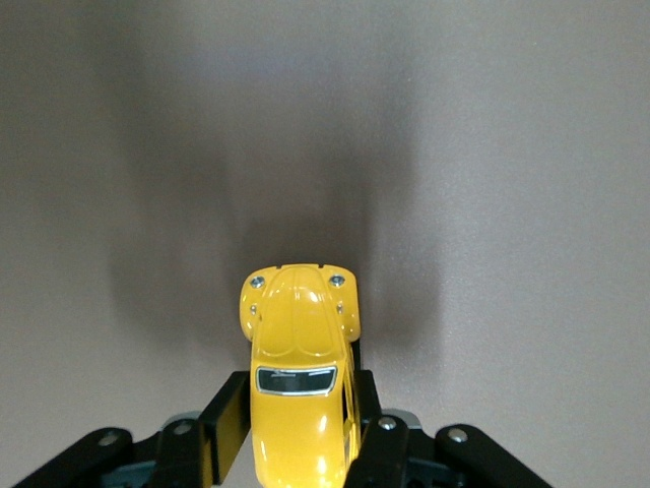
<question>Could you check which is nearer to the camera, the spot at pixel (3,356) or the spot at pixel (355,462)?</question>
<answer>spot at pixel (355,462)</answer>
<question>The spot at pixel (261,178) — depth, in inches? No need to be exact. Digits only.</question>
<answer>6</answer>
<question>How much distance lies between the spot at pixel (261,178) and the spot at pixel (597,283), point to point, in inches? No need to be exact. Digits only.</question>
<answer>6</answer>
<question>Depth reading at the spot at pixel (597,283), in inches? No need to be exact. Digits only.</question>
<answer>6</answer>
<question>How far does the camera sit from the spot at pixel (184,340), in inches? No need to be exact. Digits only.</question>
<answer>7</answer>
<question>Q: distance between the spot at pixel (382,383) and the spot at pixel (184,340), in inches? No need to be exact. Digits only.</question>
<answer>3</answer>
<question>How far is the spot at pixel (402,158) from where the picture was taken, in inches? No need to be exact. Digits only.</question>
<answer>6</answer>
<question>How much distance separates the camera from the spot at pixel (382,383), in inches? No need to be exact. Digits only.</question>
<answer>7</answer>
